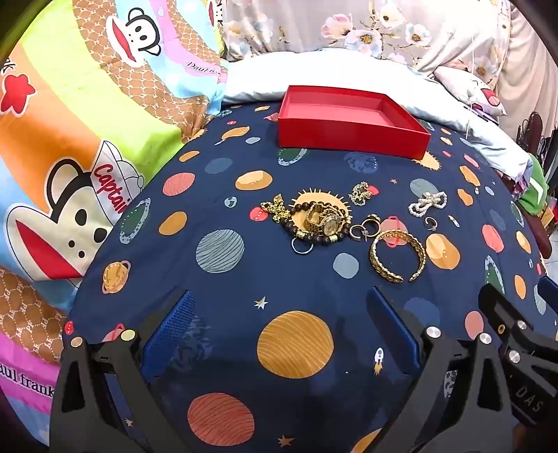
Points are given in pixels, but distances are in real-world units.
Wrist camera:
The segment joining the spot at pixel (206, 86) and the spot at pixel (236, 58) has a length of 83 centimeters.
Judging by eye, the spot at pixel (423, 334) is 7 centimeters from the camera.
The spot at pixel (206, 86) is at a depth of 42 centimeters.
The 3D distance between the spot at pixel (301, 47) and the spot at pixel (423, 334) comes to 135 centimeters.
